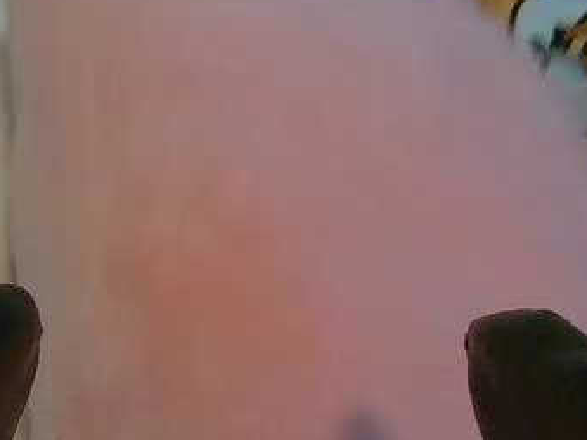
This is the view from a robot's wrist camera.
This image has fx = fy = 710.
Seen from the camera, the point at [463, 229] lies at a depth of 196 mm.
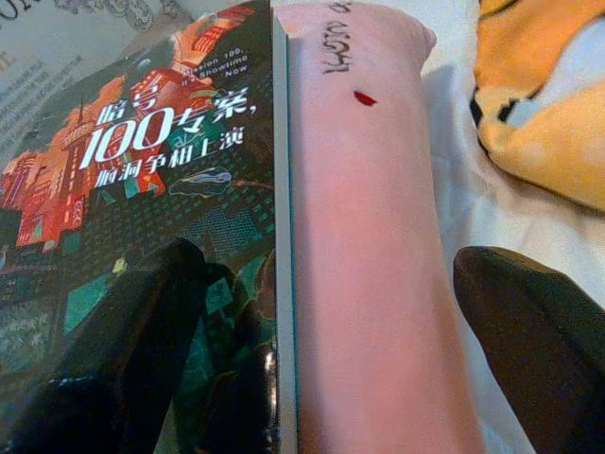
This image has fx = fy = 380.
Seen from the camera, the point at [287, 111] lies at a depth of 139 mm.
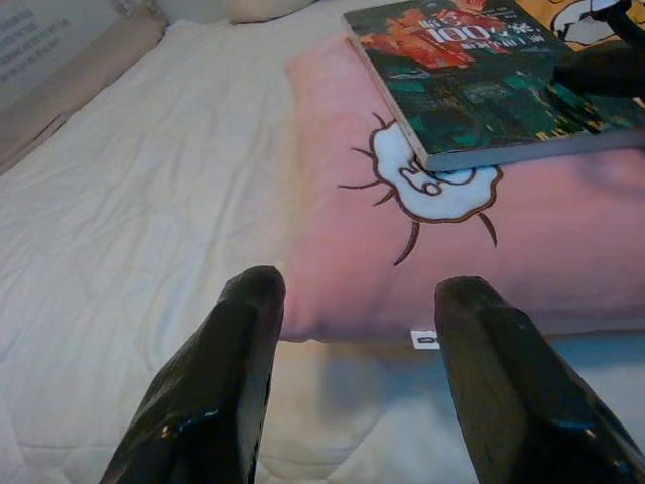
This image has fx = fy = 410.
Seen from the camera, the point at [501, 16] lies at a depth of 314 mm.
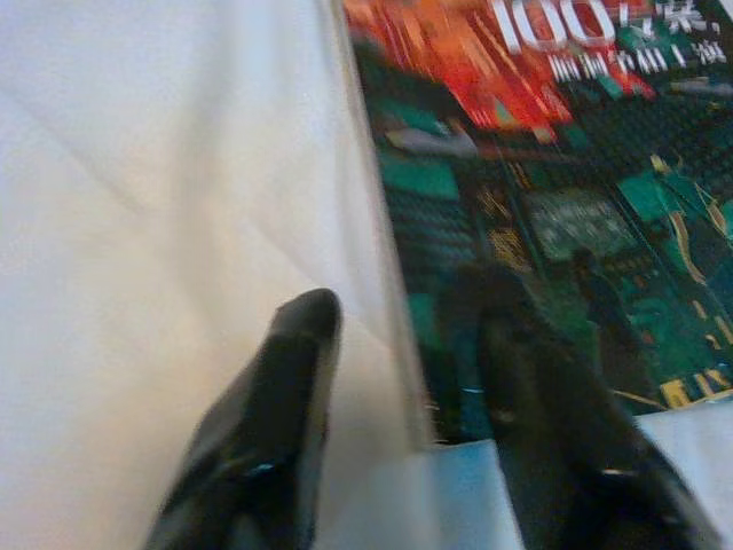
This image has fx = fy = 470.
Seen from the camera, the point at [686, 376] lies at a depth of 121 mm.
